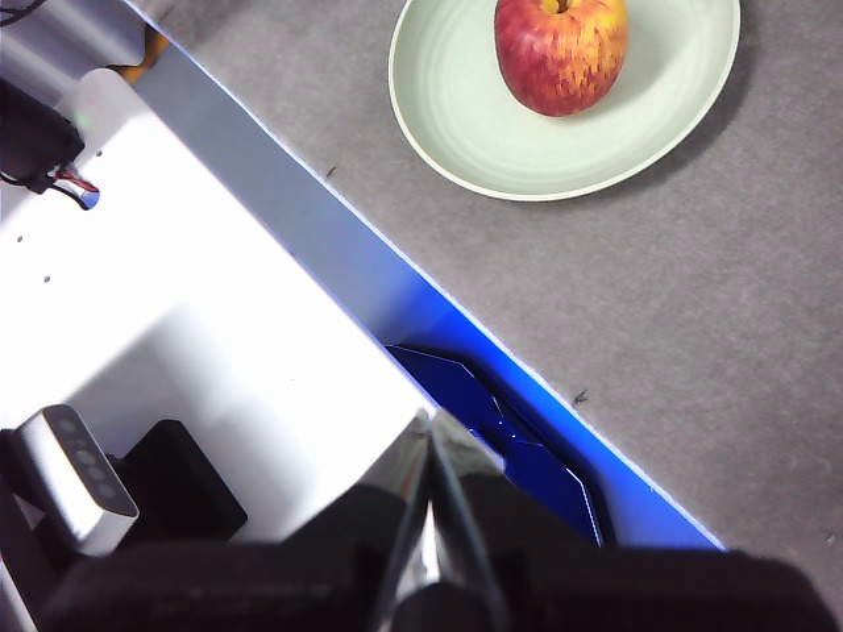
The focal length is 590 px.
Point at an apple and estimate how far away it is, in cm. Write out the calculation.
Position in the image: (560, 53)
Endpoints: (497, 58), (623, 58)
Size in the image = 623 − 497 = 126 px
Physical size ≈ 6.5 cm
Depth = focal length × physical size ÷ size in the image = 590 × 6.5 ÷ 126 = 30.4 cm
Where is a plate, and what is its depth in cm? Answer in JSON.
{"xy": [460, 120], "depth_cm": 37.7}
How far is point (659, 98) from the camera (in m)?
0.34
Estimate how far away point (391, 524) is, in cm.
8.4
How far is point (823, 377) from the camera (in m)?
0.29
